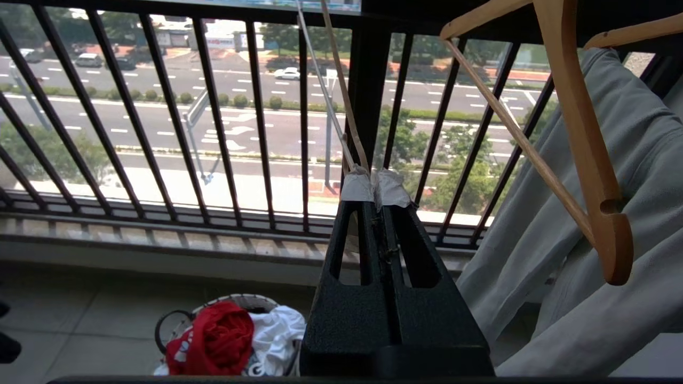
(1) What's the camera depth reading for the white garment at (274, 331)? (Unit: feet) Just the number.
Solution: 3.2
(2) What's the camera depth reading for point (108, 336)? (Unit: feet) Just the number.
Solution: 4.3
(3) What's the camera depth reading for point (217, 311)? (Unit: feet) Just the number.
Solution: 3.4
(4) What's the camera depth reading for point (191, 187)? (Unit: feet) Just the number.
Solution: 4.3
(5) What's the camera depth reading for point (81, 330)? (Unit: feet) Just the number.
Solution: 4.3
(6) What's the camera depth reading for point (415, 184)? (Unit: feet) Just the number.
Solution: 3.8
